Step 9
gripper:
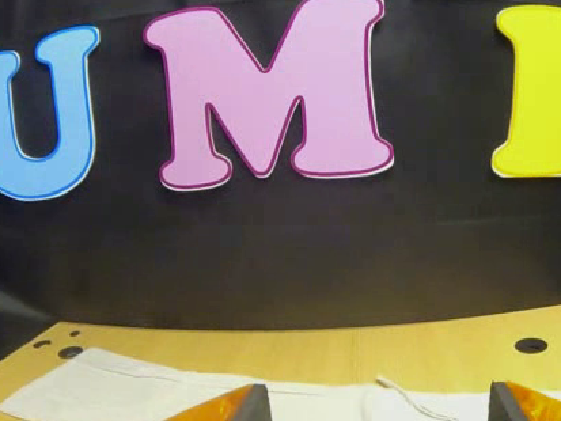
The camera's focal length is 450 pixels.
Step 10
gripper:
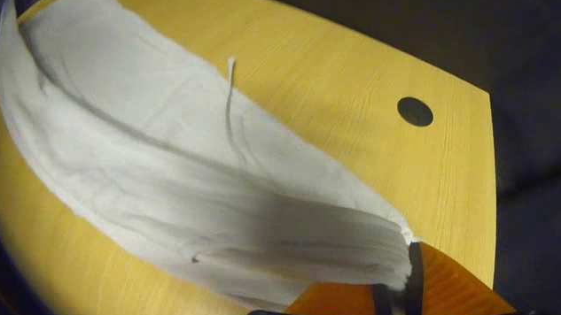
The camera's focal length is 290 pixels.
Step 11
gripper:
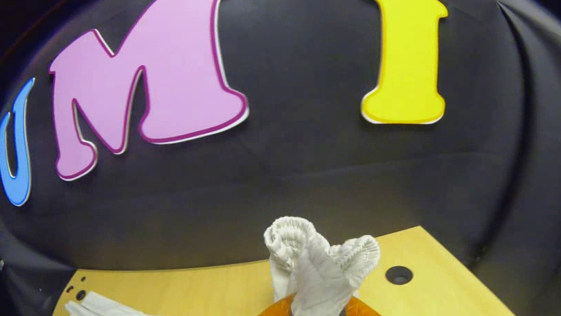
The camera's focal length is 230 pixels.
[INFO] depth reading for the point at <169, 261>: 410 millimetres
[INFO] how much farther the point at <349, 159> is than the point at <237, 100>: 60 millimetres
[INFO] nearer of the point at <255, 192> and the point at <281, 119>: The point at <281, 119>
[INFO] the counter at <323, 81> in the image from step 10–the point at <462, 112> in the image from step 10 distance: 303 millimetres
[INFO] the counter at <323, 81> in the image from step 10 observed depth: 482 millimetres
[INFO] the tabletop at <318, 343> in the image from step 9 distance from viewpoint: 741 millimetres
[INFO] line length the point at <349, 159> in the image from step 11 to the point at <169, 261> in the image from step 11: 455 millimetres
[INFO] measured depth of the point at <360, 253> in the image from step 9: 690 millimetres
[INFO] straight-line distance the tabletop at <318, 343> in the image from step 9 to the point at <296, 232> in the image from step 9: 237 millimetres
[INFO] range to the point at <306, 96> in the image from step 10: 456 millimetres
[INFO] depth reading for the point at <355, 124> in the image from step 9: 603 millimetres
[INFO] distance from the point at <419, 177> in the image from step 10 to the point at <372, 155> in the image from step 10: 83 millimetres
